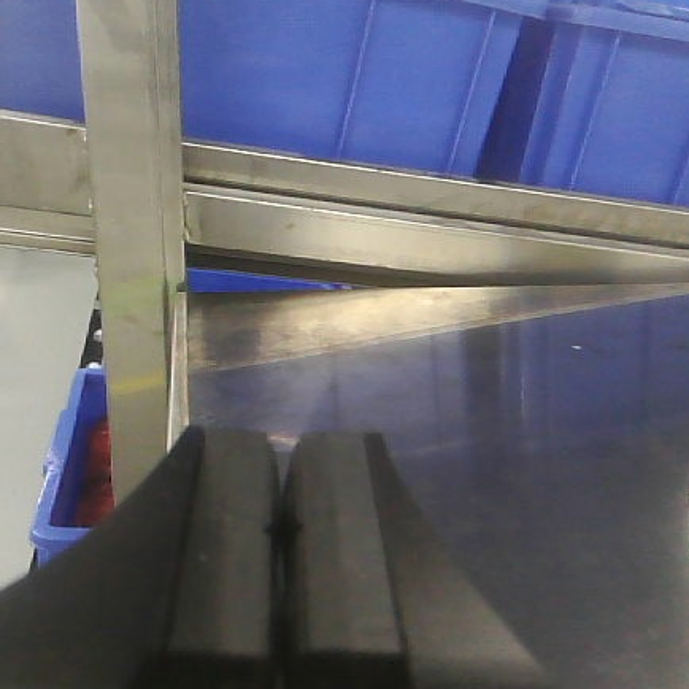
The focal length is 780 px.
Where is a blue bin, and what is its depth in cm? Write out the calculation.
Pixel: (626, 103)
Edges: (633, 197), (652, 18)
Span in the image = √((652 − 633)² + (197 − 18)²) = 180 px
True span ≈ 14.9 cm
Depth = focal length × true span / span in the image = 780 × 14.9 / 180 = 64.6 cm
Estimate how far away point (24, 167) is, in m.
0.589
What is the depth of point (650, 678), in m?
0.268
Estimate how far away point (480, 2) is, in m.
0.630
